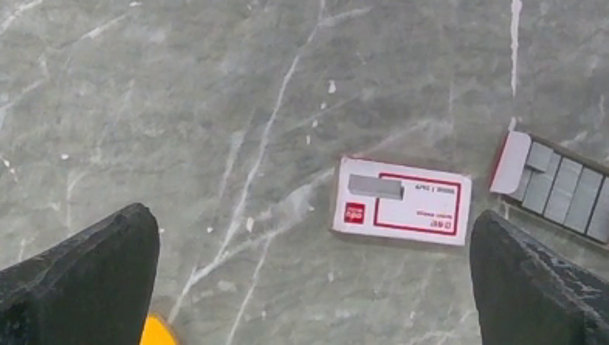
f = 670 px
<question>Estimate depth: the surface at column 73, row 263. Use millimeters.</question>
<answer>Around 108 millimeters.</answer>
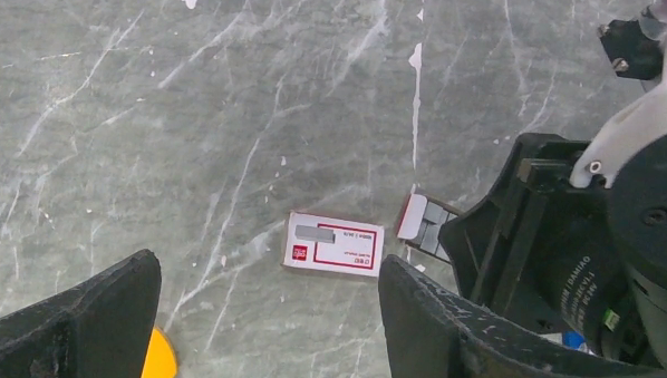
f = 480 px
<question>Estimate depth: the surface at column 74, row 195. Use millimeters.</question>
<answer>Around 306 millimeters.</answer>
